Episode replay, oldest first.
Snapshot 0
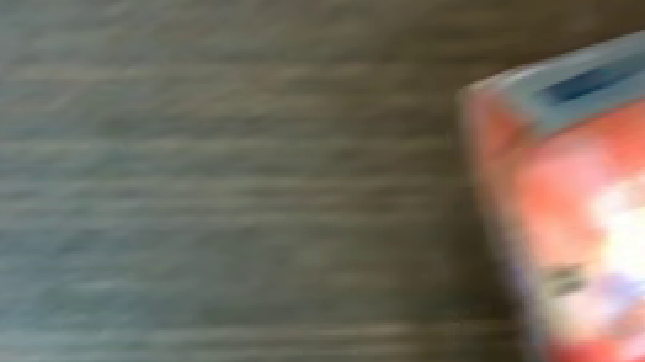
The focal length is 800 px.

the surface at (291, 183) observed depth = 9.5 centimetres
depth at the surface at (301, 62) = 9.0 centimetres
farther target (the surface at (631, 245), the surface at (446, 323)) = the surface at (446, 323)
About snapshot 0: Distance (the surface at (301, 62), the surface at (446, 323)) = 3.8 centimetres
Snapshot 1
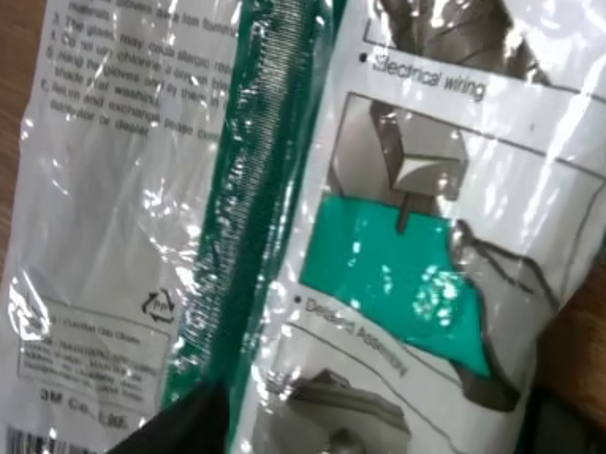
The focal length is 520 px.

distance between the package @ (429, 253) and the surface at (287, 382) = 3.4 centimetres
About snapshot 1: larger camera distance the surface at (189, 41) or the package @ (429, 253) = the surface at (189, 41)
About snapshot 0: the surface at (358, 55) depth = 8.9 centimetres
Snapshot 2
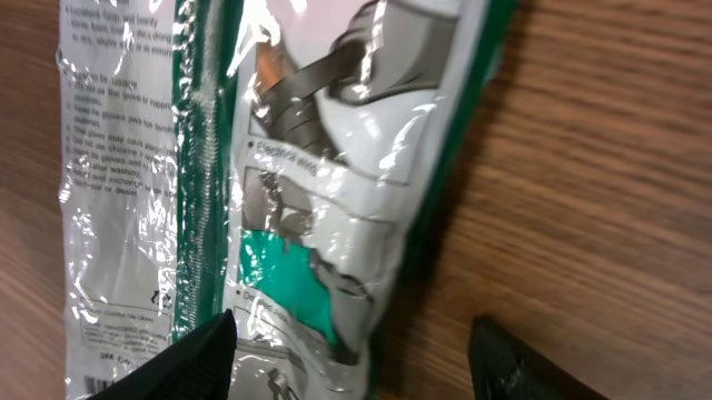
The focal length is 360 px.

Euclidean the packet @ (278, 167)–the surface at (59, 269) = 14.9 centimetres
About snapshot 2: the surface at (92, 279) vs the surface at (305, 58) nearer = the surface at (305, 58)
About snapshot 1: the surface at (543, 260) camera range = 7.1 centimetres
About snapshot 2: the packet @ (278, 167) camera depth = 8.9 centimetres
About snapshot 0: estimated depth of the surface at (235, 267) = 10.0 centimetres
